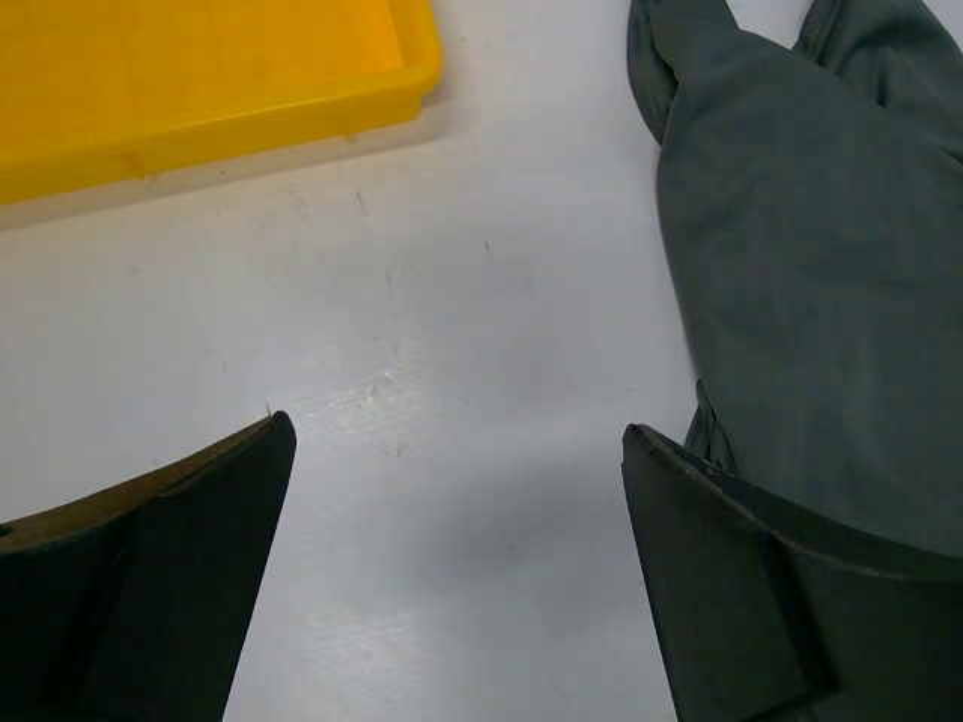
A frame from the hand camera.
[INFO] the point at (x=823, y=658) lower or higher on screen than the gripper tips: lower
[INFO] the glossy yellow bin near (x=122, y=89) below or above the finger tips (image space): above
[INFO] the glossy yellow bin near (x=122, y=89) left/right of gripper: left
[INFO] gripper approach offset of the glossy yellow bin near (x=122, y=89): 281 millimetres
